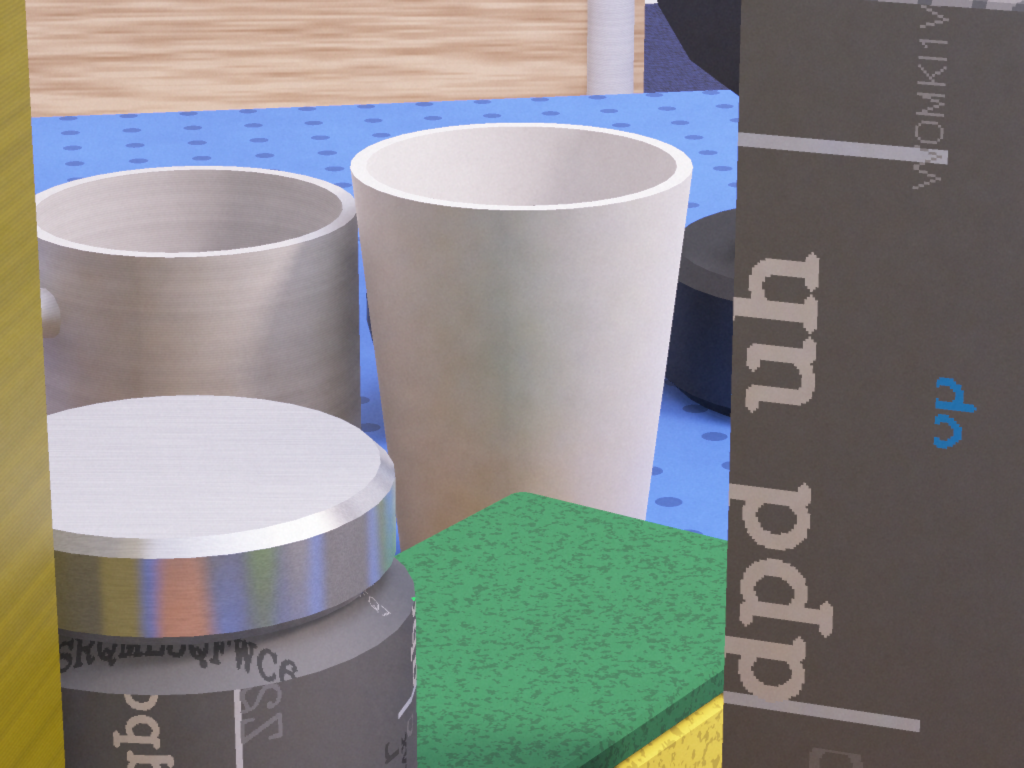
From this vantage point, how far off is the cup seen at [519, 312] in inches? -> 22.4 inches.
From this vantage point, how far off is pixel [9, 446] in inches? -> 14.2 inches.
From this vantage point, how far off is pixel [192, 667] in inches? -> 15.5 inches.
From this vantage point, how far off is pixel [81, 647] in inches? -> 15.6 inches.
From this vantage point, how far off is pixel [546, 669] in inches? -> 19.4 inches.
From this vantage point, how far off is pixel [457, 208] in inches? -> 22.2 inches.
camera to pixel [917, 252] distance pls
Report lengths in inches. -> 15.6 inches.
